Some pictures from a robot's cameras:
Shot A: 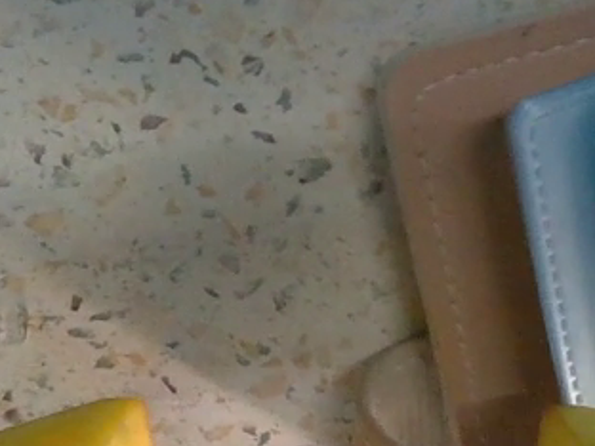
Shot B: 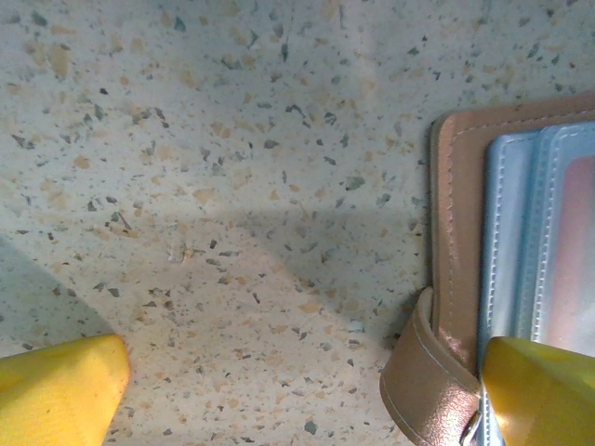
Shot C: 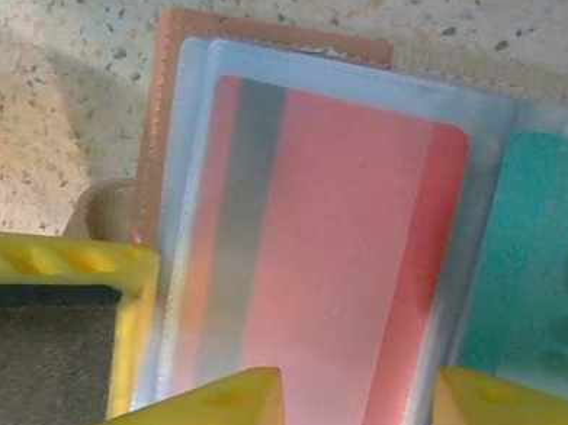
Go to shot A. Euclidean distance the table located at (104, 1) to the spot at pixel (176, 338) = 1.8 in
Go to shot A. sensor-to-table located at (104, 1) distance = 3.3 in
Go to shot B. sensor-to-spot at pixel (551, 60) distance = 3.0 in
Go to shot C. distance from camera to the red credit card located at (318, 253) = 4.2 in
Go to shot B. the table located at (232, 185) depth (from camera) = 3.2 in
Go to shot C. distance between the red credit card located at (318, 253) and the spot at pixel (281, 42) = 1.8 in
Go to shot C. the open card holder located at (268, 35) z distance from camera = 4.7 in
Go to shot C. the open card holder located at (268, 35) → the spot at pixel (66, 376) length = 3.0 in
